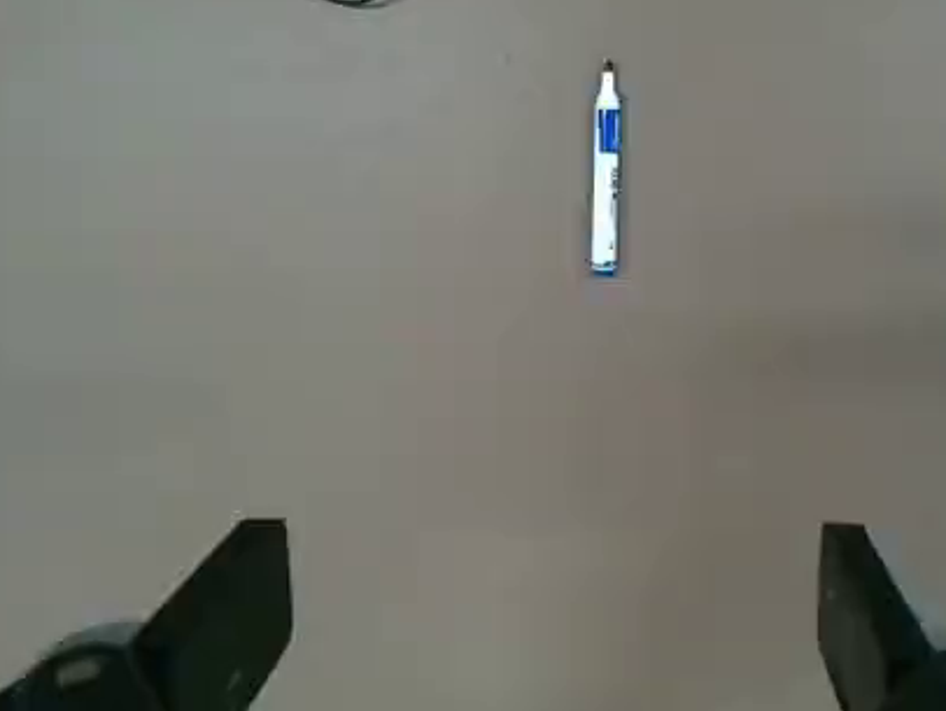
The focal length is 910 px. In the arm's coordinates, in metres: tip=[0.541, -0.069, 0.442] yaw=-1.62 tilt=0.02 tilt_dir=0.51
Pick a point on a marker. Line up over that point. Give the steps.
Marker: pixel (606, 108)
Going straight down, the gripper lands at: (614, 250)
Gap right in the picture ≈ -0.004 m
Gap up in the picture ≈ 0.091 m
Picture right, in the arm's axes = (cos(yaw), sin(yaw)) = (cos(-1.62), sin(-1.62)) = (-0.049, -0.999)
Picture up, in the arm's axes = (-sin(yaw), cos(yaw)) = (0.999, -0.049)
Move = gap right * picture right + gap up * picture up = -0.004 * (-0.049, -0.999) + 0.091 * (0.999, -0.049) = (0.091, 0.000) m
Goal = tip + move = (0.541, -0.069) + (0.091, 0.000) = (0.632, -0.069) m
Distance to move = sqrt(0.091^2 + 0.000^2) = 0.091 m
Already lined up (within 0.02 m)? 0.091 >= 0.02, so no
